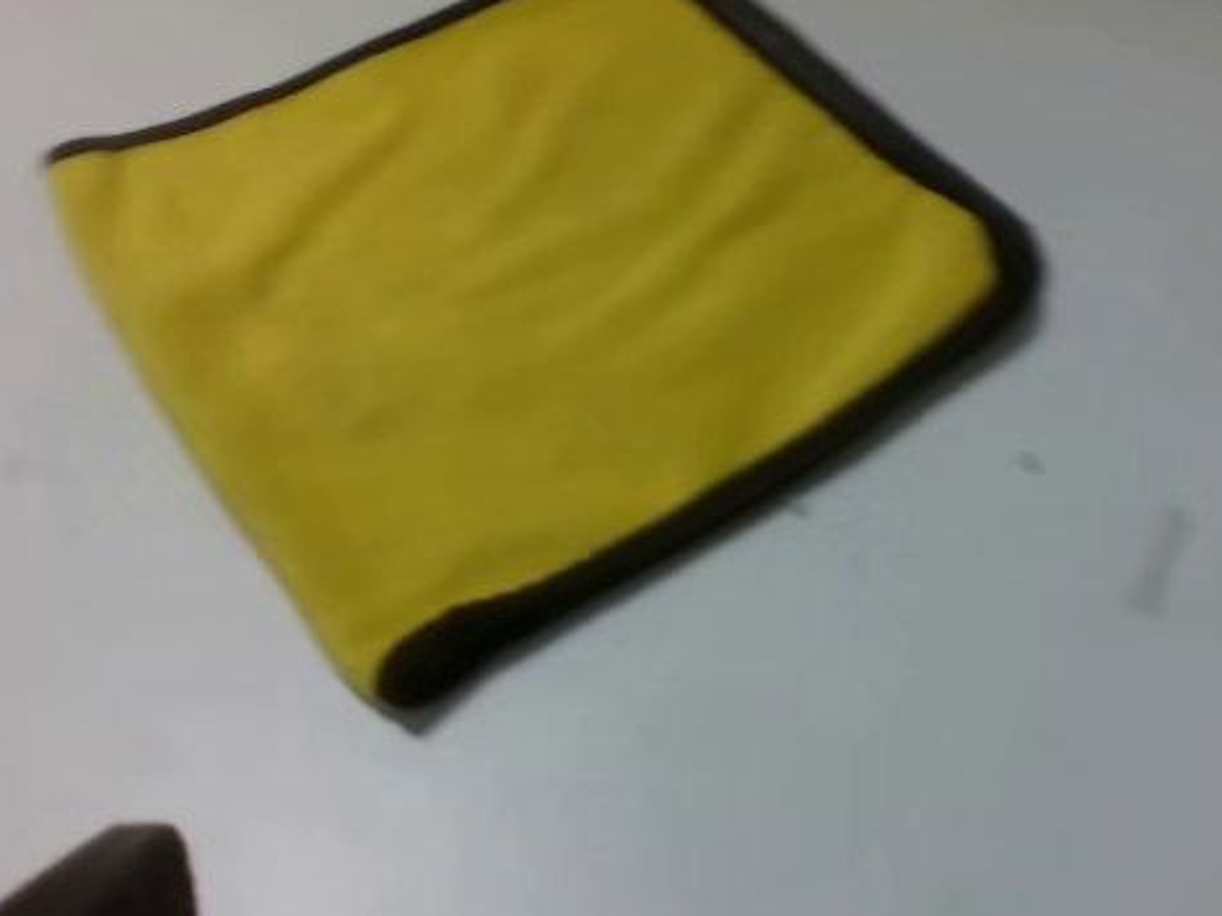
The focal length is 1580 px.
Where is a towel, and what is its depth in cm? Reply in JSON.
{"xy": [525, 284], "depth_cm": 52.0}
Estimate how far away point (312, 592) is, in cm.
46.3
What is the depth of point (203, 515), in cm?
49.8
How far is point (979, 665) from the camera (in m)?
0.43
